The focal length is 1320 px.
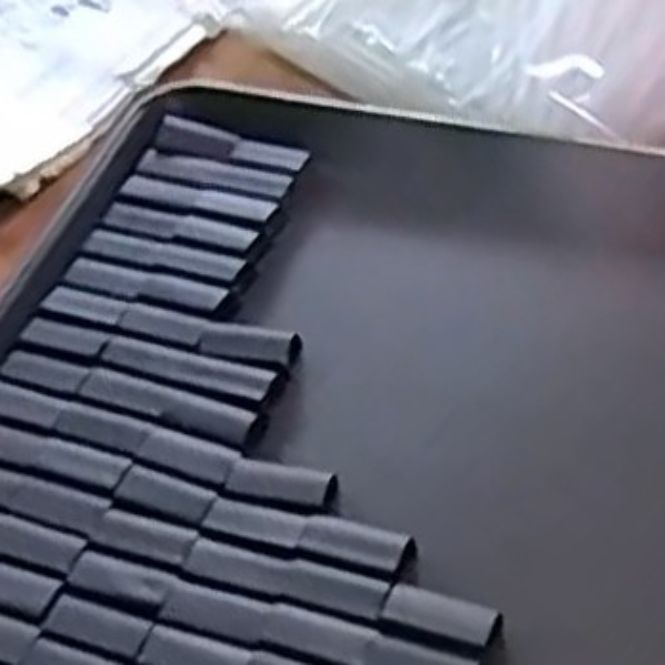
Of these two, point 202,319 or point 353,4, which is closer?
point 202,319

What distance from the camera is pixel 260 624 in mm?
389

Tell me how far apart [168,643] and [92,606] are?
28 millimetres

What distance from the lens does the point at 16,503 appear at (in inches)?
16.89

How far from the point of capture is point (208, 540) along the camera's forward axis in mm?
409

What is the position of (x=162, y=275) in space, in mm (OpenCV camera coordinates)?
(-61, -21, 485)

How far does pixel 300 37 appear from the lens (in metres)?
0.560

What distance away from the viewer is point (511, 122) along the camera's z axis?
50.8 cm

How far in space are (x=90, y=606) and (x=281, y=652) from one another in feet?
0.198

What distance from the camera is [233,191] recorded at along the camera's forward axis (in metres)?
0.510

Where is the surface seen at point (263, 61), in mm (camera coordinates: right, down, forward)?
(-30, -120, 585)

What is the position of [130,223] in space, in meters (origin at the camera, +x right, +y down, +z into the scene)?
(-0.076, -0.041, 0.504)

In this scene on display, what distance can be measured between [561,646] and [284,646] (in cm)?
8.0

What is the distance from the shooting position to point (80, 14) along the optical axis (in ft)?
2.017

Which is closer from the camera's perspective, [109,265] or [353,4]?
[109,265]

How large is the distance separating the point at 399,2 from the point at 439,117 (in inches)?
2.56

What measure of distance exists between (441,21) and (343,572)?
0.248 metres

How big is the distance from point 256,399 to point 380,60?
171 mm

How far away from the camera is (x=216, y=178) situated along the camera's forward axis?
514mm

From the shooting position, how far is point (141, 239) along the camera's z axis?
1.637 ft
